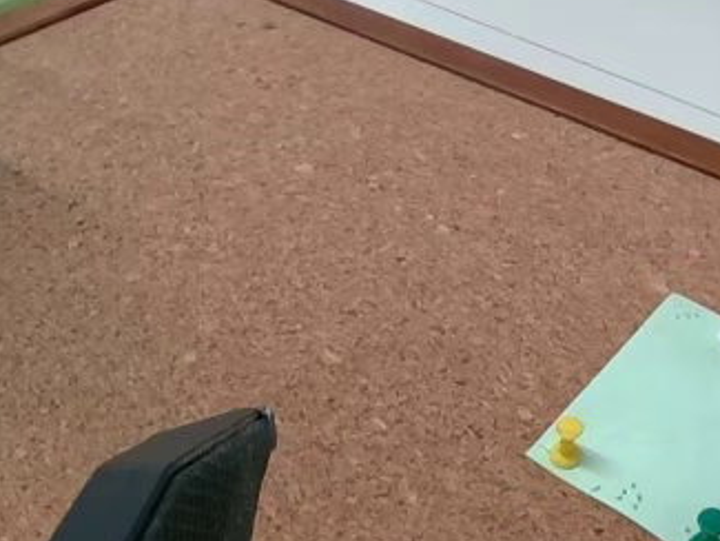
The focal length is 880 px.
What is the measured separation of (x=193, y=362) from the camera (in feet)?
0.747

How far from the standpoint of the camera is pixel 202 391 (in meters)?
0.220

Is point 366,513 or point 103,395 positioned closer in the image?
point 366,513

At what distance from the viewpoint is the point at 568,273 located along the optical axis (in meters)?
0.248

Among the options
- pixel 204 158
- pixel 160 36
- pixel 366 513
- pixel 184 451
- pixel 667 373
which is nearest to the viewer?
pixel 184 451

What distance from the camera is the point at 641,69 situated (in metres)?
0.359

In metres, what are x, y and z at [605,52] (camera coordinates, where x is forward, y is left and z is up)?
(0.371, -0.105, 0.093)

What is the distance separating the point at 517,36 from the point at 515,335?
19.4 centimetres

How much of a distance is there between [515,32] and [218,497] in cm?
33.5

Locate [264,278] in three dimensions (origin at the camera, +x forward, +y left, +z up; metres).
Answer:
(0.251, 0.026, -0.003)

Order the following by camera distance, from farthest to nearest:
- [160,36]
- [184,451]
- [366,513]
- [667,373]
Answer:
1. [160,36]
2. [667,373]
3. [366,513]
4. [184,451]

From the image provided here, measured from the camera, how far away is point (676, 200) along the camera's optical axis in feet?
0.897

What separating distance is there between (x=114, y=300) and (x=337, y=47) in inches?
6.01

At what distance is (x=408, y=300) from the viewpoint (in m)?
0.242

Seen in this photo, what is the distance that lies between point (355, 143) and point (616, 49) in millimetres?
142

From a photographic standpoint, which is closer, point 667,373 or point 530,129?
point 667,373

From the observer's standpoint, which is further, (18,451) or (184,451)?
(18,451)

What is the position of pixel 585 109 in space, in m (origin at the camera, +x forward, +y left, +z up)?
(0.311, -0.081, 0.057)

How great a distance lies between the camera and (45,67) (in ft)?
1.126

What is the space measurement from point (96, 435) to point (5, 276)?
0.068 meters

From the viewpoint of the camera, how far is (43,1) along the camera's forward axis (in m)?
0.380

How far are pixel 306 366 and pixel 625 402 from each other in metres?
0.081

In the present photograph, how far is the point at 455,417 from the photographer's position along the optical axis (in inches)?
8.27
